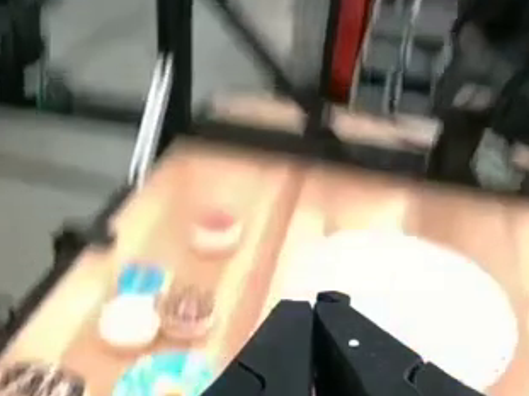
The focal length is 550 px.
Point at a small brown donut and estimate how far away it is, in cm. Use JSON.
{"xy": [187, 306], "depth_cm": 45.4}
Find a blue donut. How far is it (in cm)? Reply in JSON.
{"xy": [179, 369], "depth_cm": 38.7}
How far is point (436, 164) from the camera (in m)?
0.671
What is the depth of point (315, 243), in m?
0.560
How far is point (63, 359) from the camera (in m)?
0.418
